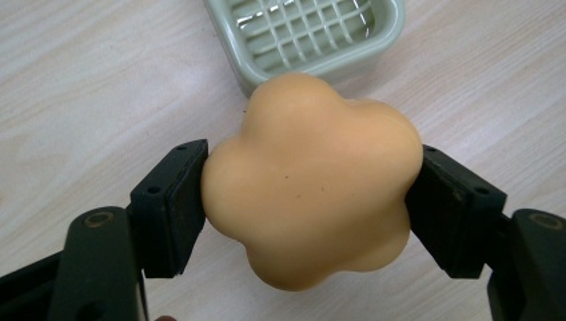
| distance camera to point (335, 253) | 85 mm |
| distance camera to point (139, 229) | 70 mm |
| more remote of point (534, 129) and the lobed orange soap at (310, 181) | Point (534, 129) |
